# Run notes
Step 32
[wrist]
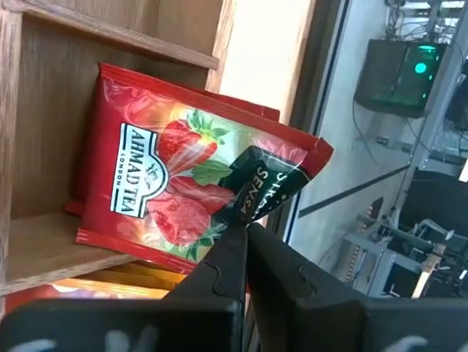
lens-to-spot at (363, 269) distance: 323.1 cm
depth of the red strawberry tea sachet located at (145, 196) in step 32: 10.6 cm
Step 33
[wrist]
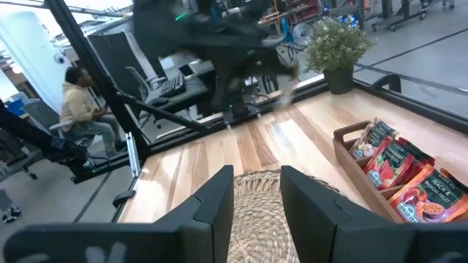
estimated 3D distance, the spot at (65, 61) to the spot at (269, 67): 430.2 cm
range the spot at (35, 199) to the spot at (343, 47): 384.3 cm
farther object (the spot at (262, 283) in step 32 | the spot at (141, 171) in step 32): the spot at (141, 171) in step 32
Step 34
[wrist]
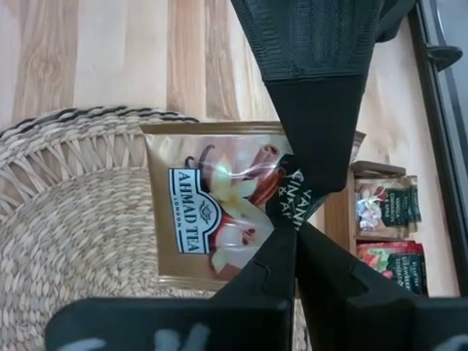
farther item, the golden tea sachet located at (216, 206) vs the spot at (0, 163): the spot at (0, 163)
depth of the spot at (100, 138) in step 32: 10.3 cm
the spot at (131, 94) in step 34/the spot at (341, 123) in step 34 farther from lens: the spot at (131, 94) in step 34
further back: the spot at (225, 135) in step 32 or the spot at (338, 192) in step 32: the spot at (338, 192) in step 32
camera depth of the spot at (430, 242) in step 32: 302.5 cm
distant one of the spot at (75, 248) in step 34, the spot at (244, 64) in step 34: the spot at (244, 64) in step 34
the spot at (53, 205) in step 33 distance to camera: 265.9 cm
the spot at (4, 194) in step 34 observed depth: 27.9 cm
